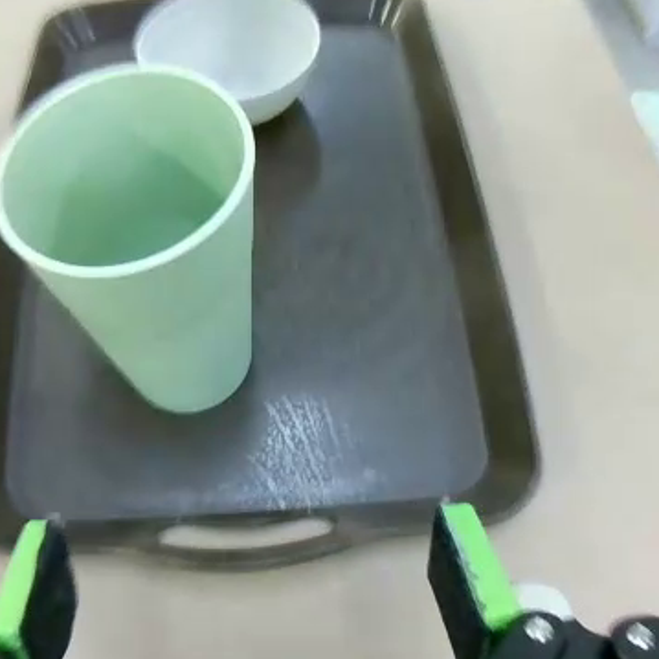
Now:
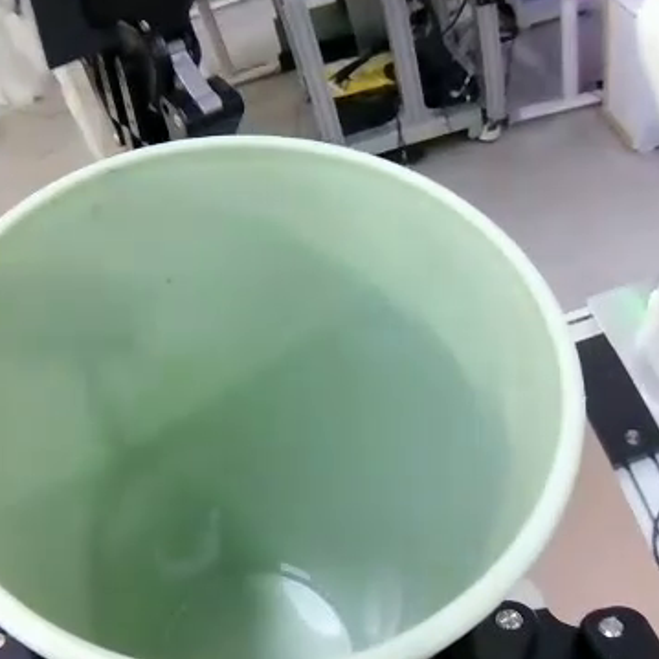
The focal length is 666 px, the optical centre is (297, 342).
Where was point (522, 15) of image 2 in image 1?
out of view
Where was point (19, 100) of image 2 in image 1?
out of view
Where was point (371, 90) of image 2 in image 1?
out of view
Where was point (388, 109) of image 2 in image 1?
out of view
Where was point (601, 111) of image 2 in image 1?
out of view
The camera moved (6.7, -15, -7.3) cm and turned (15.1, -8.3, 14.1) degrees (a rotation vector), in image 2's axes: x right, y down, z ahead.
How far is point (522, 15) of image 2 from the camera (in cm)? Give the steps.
Match in image 1: out of view, so can't triangulate
Depth ≈ 253.4 cm
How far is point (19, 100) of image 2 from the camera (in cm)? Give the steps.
Match in image 1: out of view, so can't triangulate
Depth ≈ 329.1 cm
